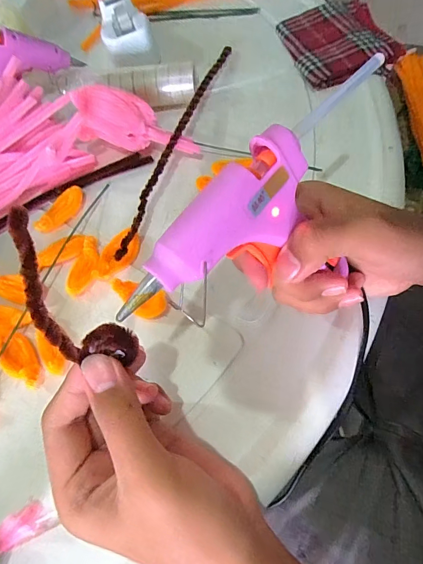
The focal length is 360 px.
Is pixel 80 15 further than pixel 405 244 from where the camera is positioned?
Yes

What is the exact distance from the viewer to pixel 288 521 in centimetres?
31.3

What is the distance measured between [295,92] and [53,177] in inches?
9.87

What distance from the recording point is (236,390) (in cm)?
25.6

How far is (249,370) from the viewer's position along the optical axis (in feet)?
0.86

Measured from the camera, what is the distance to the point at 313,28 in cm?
38.0

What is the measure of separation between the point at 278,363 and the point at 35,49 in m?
0.39

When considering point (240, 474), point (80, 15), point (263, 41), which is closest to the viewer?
point (240, 474)

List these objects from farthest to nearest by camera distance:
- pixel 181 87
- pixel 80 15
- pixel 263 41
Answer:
pixel 80 15 → pixel 263 41 → pixel 181 87

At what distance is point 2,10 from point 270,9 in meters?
0.31

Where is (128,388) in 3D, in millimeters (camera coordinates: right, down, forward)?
(-40, 51, 174)

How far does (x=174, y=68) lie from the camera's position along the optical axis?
13.92 inches

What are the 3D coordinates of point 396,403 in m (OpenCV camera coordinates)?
(0.185, 0.122, 0.365)

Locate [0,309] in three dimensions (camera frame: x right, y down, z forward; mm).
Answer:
(-174, 23, 301)

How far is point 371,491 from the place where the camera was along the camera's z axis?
0.33 metres

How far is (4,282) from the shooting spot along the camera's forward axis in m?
0.31

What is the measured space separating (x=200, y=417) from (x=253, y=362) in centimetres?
5.3

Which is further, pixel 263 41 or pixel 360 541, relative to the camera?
pixel 263 41

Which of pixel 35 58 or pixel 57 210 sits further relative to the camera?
pixel 35 58

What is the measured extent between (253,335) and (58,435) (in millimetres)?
144

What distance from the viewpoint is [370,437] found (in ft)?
1.16

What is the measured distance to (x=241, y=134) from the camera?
348 millimetres

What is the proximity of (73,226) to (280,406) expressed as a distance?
9.60 inches
